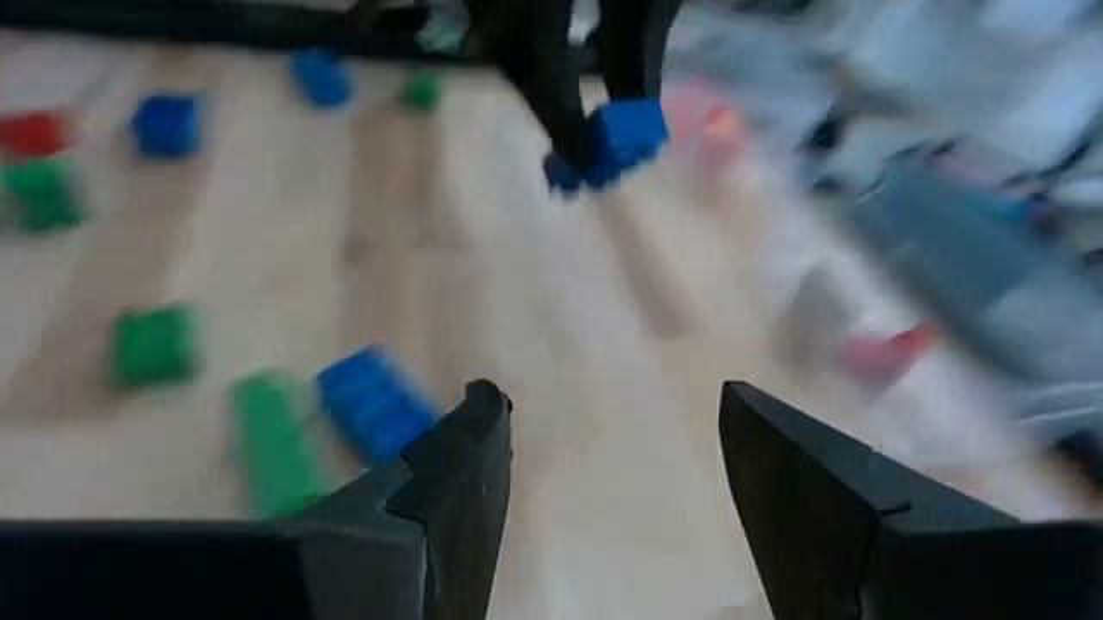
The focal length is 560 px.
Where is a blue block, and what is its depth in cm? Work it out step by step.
Position in the image: (381, 414)
Edge pixels: (339, 432), (403, 375)
Size in pixels = sqrt((403 - 339)**2 + (432 - 375)**2) = 86 px
Actual size ~ 3.6 cm
Distance from the camera = focal length * actual size / size in pixels = 560 * 3.6 / 86 = 23.4 cm
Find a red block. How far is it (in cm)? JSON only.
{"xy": [31, 130], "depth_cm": 35.1}
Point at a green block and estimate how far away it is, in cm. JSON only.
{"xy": [266, 395], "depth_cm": 22.8}
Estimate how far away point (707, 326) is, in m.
0.353
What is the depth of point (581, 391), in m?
0.298
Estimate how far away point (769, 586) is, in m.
0.086
